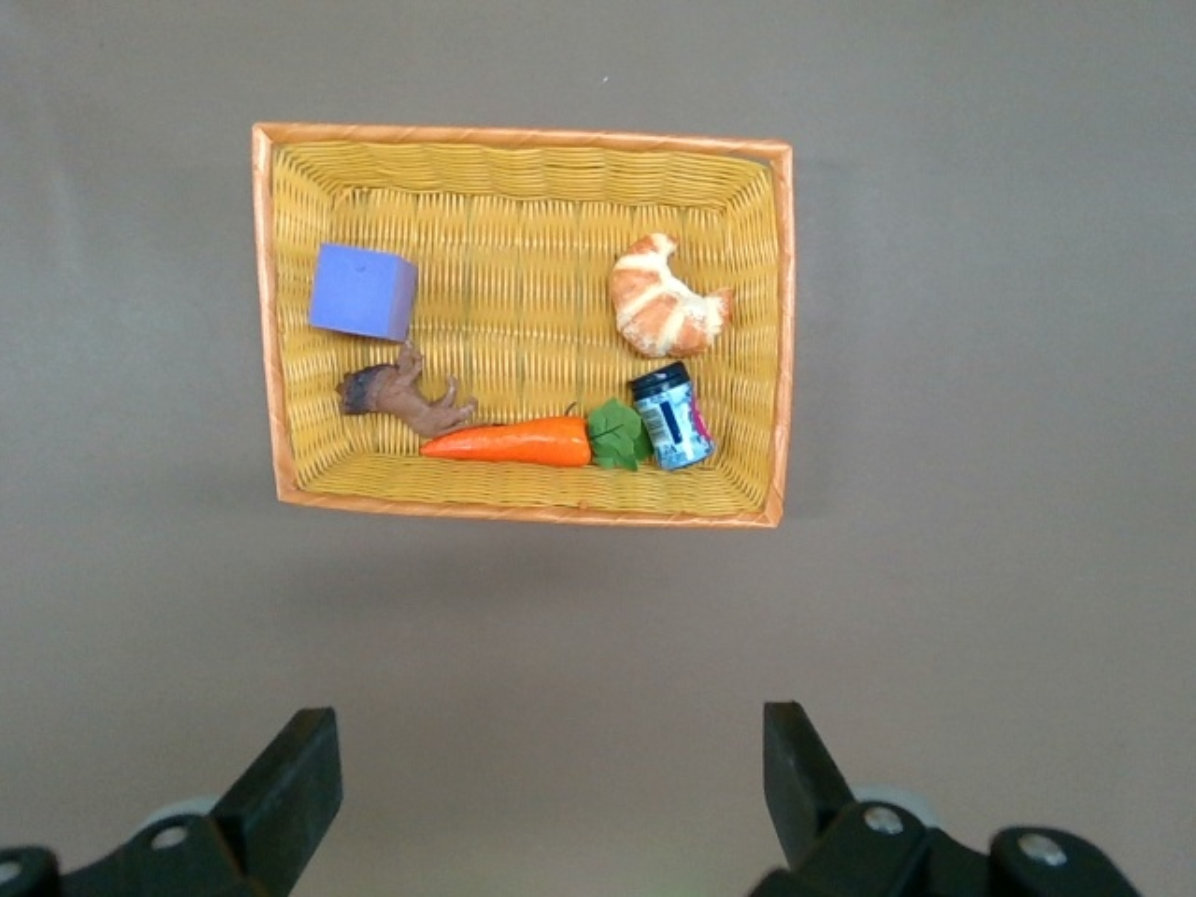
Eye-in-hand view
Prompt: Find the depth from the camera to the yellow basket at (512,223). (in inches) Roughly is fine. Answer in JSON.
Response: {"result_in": 23}

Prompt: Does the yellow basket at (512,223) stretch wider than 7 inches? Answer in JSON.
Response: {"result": true}

